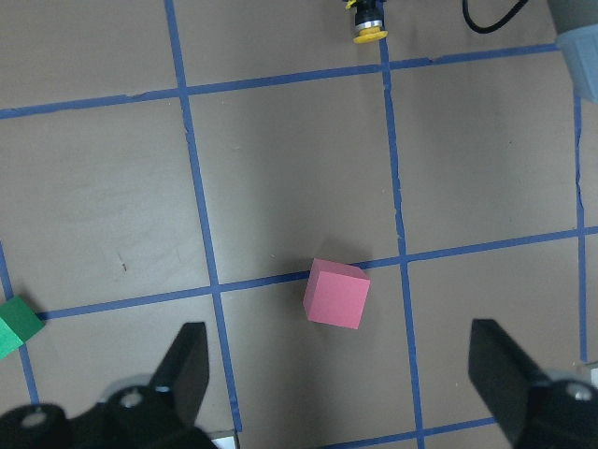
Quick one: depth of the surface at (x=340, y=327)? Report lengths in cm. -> Approx. 55.5 cm
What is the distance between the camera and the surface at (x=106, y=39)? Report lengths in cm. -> Approx. 47.9 cm
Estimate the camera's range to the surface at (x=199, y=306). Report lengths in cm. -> Approx. 53.3 cm
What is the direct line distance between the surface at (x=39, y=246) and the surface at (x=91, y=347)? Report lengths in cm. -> Approx. 13.4 cm
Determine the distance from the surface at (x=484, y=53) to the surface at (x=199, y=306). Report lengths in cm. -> Approx. 46.0 cm
